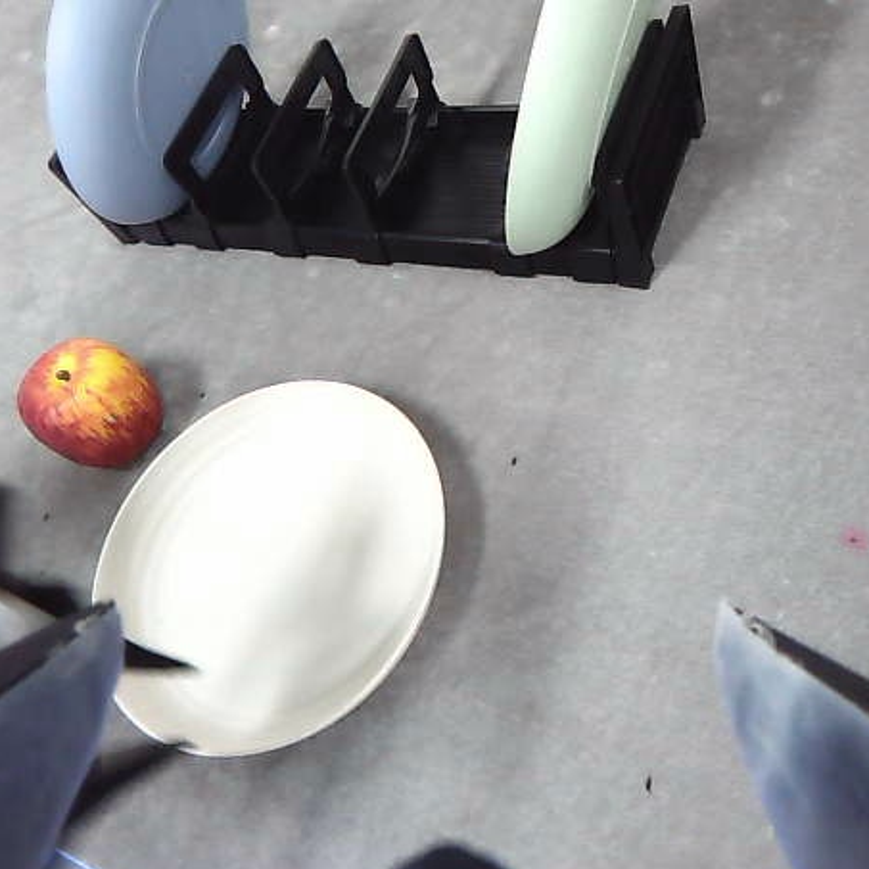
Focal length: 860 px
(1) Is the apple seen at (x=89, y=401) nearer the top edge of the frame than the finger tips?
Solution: Yes
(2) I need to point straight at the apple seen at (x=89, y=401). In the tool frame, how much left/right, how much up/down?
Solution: Left 19.6 centimeters / down 7.5 centimeters
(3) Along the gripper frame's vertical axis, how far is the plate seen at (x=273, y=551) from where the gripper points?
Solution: Down 14.4 centimeters
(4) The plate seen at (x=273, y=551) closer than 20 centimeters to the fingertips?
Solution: No
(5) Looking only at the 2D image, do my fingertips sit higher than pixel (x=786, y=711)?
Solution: Yes
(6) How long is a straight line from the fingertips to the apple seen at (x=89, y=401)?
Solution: 40.8 centimeters
